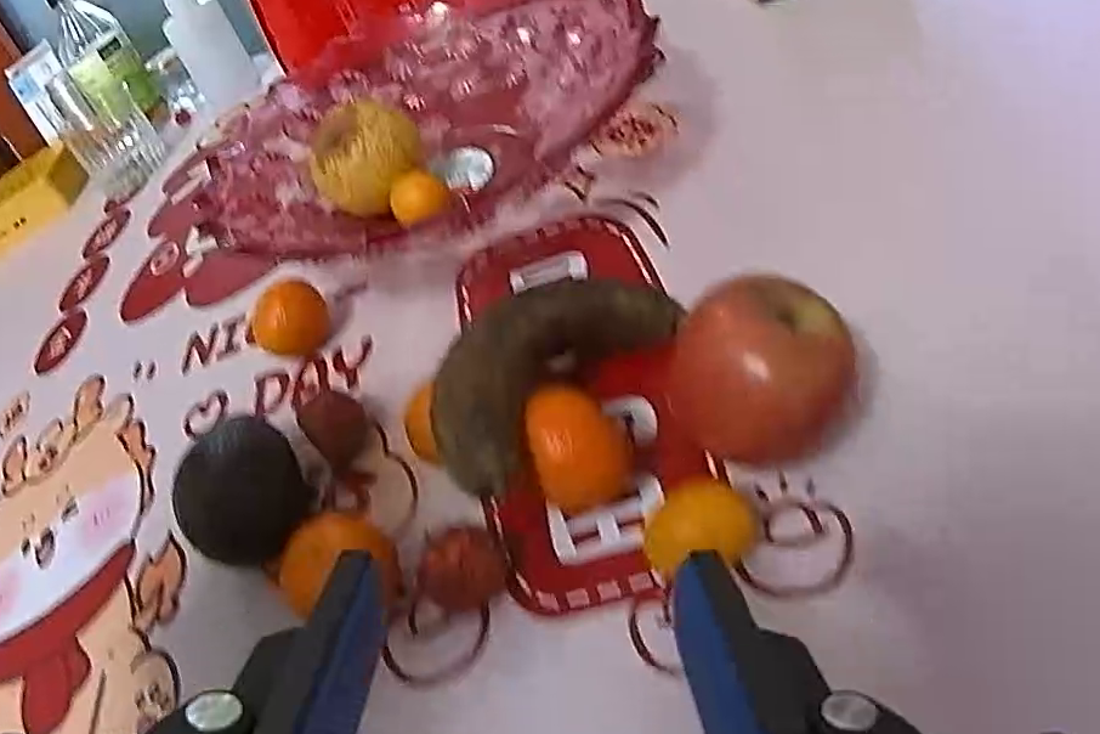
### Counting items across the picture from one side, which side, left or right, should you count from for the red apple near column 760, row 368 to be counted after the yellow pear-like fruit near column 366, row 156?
left

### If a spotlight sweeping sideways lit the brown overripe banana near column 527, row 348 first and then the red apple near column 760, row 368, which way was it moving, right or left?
right

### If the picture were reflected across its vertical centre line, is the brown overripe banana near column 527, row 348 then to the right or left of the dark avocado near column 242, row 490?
left

